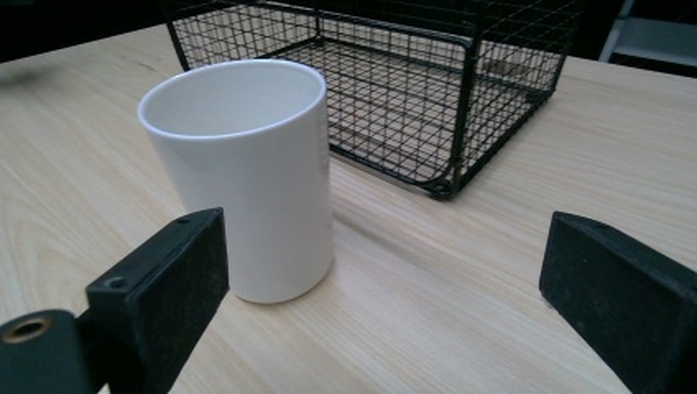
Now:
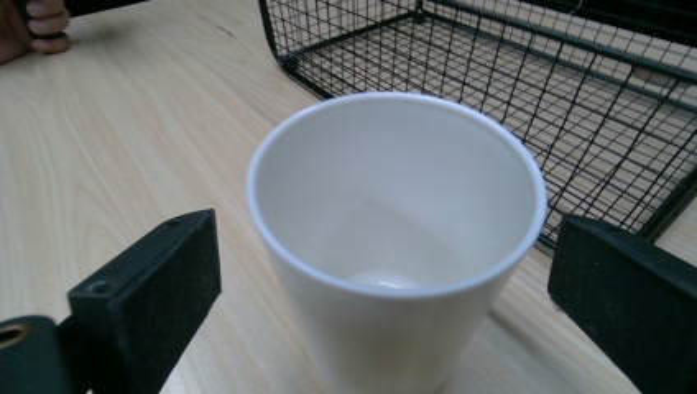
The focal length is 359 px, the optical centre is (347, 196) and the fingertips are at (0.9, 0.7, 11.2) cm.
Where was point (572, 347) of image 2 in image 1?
[424, 244]
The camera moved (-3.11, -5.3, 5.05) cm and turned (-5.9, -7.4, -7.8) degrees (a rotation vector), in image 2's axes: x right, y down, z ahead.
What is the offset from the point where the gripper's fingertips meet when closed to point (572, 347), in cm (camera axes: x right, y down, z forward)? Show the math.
In image 1: (424, 244)
Lens distortion: small
With the camera's turn undone = (424, 244) rotated by (5.9, 7.4, 7.8) degrees = (468, 221)
Parallax in y = 221 - 347 = -126 px
Pixels from centre = 221 - 196 = 25 px
Depth = (focal length * move down - pixels from centre * move ahead) / parallax = (359 * (-5.3) - 25 * 5.05) / (-126) = (-1902.7 - 126.25) / (-126) = -2028.95 / (-126) = 16.1 cm
Right of the camera = (x - centre x) * depth / focal length = (572 - 347) * 16.1 / 359 = 10.1 cm
Down from the camera = (y - centre y) * depth / focal length = (347 - 196) * 16.1 / 359 = 6.8 cm
Offset = (right, down, depth) - fingertips = (10.1, 6.8, 16.1) - (0.9, 0.7, 11.2) = (9.2, 6.1, 4.9) cm
Between the fingers? no
